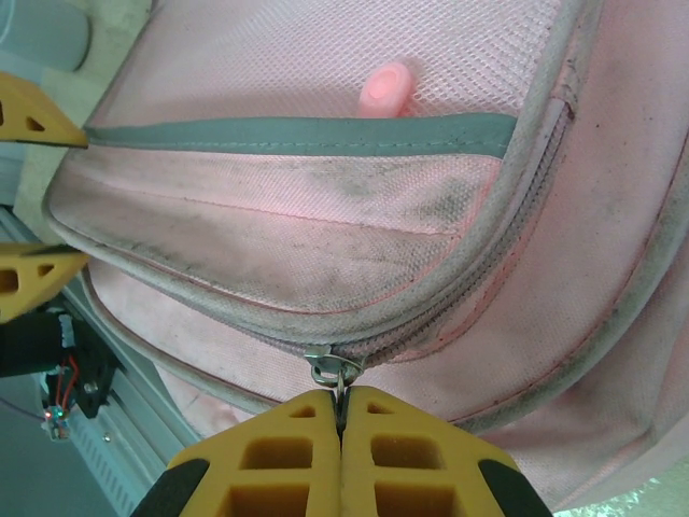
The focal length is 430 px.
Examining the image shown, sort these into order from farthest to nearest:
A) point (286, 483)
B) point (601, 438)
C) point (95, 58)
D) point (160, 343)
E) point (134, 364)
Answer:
point (95, 58) > point (134, 364) > point (160, 343) > point (601, 438) > point (286, 483)

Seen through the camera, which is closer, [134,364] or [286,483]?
[286,483]

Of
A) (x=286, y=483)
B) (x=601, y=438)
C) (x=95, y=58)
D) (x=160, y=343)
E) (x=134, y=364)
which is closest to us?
(x=286, y=483)

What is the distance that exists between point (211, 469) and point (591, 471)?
0.13 meters

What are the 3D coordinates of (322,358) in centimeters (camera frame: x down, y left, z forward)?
(2.6, 0.5, 10.6)

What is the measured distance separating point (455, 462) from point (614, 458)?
0.10 meters

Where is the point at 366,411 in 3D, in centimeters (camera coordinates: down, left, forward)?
(2.9, -0.5, 7.9)

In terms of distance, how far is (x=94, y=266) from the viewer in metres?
0.19

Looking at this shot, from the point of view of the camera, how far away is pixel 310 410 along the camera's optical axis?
8.1 centimetres

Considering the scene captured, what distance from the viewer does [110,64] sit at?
451 millimetres

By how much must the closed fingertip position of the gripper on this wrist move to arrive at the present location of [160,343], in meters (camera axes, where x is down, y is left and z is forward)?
(0.001, 0.074, 0.076)

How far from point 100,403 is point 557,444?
418 millimetres

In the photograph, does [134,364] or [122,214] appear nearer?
[122,214]

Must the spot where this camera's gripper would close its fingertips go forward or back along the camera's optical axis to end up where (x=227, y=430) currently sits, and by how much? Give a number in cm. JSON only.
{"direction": "back", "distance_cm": 2.2}

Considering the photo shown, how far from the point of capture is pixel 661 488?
0.16 m

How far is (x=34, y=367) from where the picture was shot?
41.8cm

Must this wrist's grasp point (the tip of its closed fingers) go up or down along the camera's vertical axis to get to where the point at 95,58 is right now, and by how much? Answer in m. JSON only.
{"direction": "up", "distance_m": 0.255}

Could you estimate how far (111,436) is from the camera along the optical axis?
1.316 ft

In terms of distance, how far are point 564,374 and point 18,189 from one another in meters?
0.70

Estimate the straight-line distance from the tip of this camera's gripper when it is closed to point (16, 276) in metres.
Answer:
0.15

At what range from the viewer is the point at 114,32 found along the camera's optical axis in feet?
1.47

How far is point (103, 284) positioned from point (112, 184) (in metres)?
0.04

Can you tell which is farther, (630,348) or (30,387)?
(30,387)

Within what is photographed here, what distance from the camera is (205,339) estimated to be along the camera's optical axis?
155 mm

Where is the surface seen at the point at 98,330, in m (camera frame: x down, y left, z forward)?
(0.075, 0.245, 0.423)

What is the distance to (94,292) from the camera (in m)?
0.19

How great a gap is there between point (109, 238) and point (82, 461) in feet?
1.27
